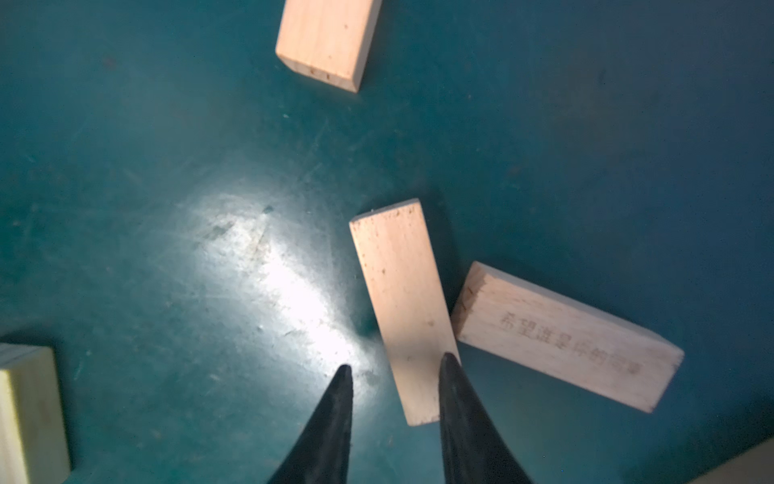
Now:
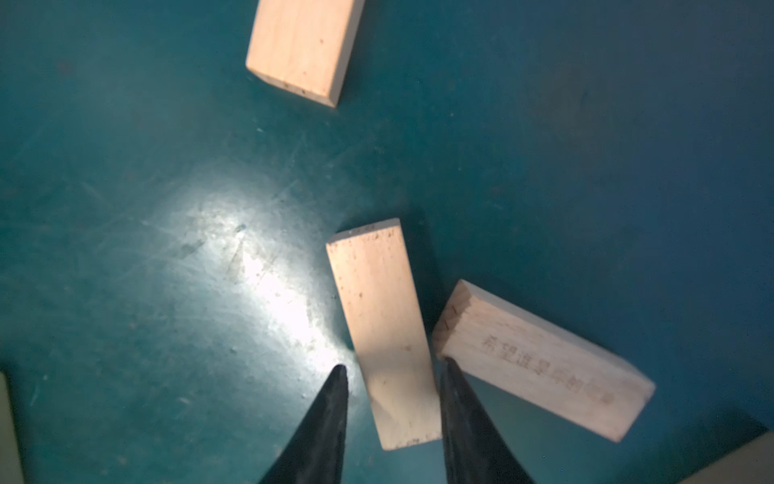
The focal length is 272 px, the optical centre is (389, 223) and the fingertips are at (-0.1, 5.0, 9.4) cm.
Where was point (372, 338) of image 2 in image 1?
[396, 313]
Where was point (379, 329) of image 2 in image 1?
[403, 304]
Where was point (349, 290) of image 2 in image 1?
[372, 266]
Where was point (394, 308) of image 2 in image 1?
[416, 284]
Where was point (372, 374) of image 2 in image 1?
[395, 350]
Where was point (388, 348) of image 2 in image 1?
[412, 323]
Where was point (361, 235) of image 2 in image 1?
[383, 212]
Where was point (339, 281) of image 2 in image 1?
[362, 258]
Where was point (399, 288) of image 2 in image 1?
[420, 264]
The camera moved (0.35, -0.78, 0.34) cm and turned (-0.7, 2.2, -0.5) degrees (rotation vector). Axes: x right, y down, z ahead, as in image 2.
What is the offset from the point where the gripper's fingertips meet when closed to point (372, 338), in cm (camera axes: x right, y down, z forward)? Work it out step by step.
Match in image 1: (396, 313)
Lens distortion: small, but non-square pixels can throw off triangulation
Depth by eye: about 9.0 cm
Right of the camera: about -0.5 cm
Down from the camera: about 3.6 cm
From the fingertips = (right, down, depth) - fingertips = (-0.5, 3.6, 9.0) - (-0.1, 5.0, 9.4) = (-0.4, -1.4, -0.4) cm
Would the fingertips close on that exact spot? maybe
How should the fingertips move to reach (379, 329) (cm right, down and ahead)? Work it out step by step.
Match in image 1: (403, 304)
Lens distortion: small
With the camera's turn undone = (403, 304) rotated by (0.7, -2.2, 0.5) degrees = (392, 300)
Parallax in y = 300 - 329 = -29 px
Pixels from centre = 300 - 223 = 77 px
Depth = (focal length * move down - pixels from centre * move ahead) / parallax = (272 * (-0.78) - 77 * 0.34) / (-29) = (-212.16 - 26.18) / (-29) = -238.34 / (-29) = 8.2 cm
Right of the camera: about -0.3 cm
Down from the camera: about 3.0 cm
From the fingertips = (right, down, depth) - fingertips = (-0.3, 3.0, 8.2) - (-0.1, 5.0, 9.4) = (-0.2, -2.0, -1.2) cm
Would the fingertips close on that exact spot? no
